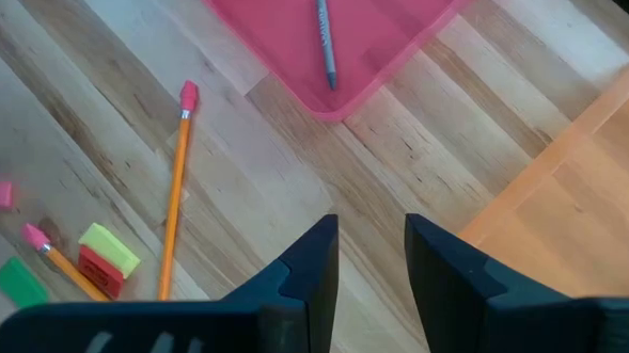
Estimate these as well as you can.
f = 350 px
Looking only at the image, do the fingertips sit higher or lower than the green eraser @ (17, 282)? higher
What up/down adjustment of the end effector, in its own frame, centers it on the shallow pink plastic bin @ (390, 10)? up 0.080 meters
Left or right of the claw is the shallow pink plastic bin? right
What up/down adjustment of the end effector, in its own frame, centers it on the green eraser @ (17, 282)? down 0.130 meters
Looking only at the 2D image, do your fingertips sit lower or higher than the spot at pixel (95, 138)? lower
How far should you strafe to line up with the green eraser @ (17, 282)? left 0.281 meters
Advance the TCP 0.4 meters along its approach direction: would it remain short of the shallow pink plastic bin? no
